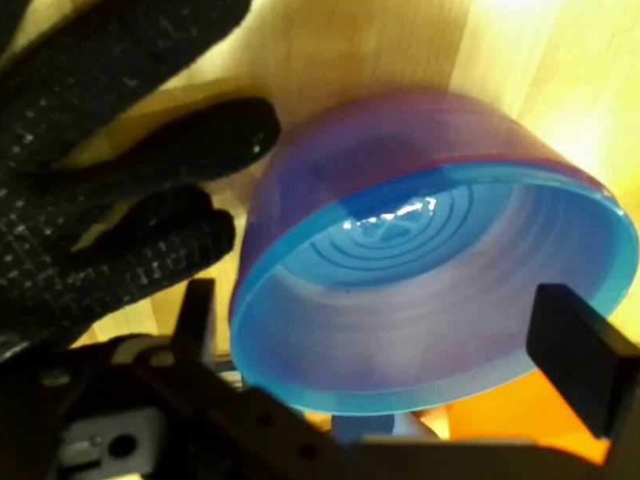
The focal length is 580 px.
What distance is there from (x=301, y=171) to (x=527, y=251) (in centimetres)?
8.8

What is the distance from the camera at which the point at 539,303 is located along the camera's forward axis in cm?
16.2

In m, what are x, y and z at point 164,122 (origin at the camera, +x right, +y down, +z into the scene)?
(-0.046, -0.035, 0.168)

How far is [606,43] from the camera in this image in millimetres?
184

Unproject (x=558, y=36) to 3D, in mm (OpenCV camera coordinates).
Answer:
(70, -60, 179)

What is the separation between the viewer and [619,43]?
0.185m

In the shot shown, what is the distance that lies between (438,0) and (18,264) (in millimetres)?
140

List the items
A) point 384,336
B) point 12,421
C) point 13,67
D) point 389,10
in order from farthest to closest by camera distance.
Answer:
point 384,336, point 389,10, point 13,67, point 12,421

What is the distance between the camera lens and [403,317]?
0.221 metres

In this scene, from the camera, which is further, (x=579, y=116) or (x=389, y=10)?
(x=579, y=116)

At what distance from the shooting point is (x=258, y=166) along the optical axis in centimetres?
19.4

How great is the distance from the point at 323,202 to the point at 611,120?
12.7 cm

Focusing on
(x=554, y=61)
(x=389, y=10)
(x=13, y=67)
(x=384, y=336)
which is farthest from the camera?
(x=384, y=336)

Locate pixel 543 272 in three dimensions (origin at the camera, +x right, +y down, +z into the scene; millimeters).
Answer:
(72, 10, 194)

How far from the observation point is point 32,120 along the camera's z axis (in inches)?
5.47

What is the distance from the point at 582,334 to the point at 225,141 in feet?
0.335

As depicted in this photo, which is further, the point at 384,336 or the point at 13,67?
the point at 384,336

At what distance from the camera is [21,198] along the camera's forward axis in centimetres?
15.0

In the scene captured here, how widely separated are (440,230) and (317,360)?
62 mm

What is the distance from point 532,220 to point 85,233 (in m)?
0.145

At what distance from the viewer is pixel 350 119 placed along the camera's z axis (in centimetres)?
16.7

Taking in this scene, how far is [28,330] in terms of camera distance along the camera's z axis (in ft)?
0.525

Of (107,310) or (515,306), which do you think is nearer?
(107,310)
